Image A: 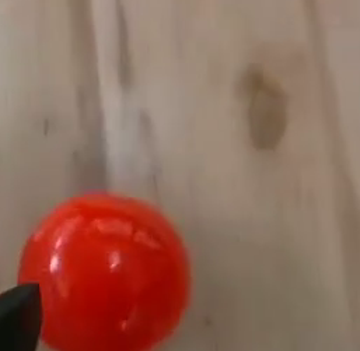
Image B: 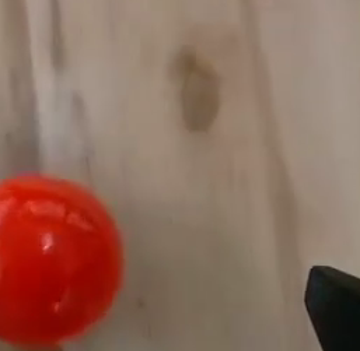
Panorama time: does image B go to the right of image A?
Yes
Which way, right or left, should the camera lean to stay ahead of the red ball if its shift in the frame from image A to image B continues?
Left
